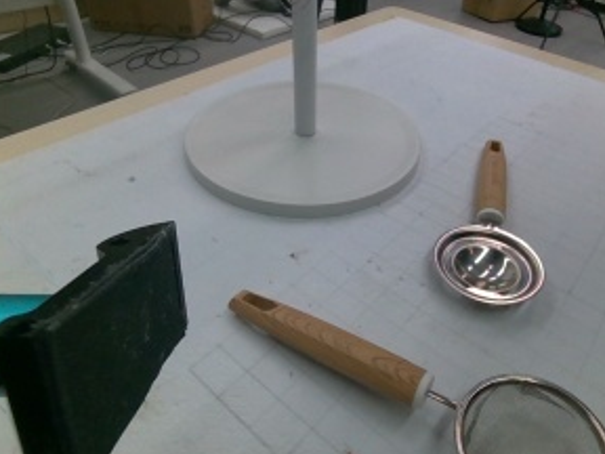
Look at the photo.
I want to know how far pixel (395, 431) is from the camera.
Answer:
About 225 mm.
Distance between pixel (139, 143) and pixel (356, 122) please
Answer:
Best guess: 194 mm.
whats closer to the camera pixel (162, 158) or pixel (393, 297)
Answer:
That would be pixel (393, 297).
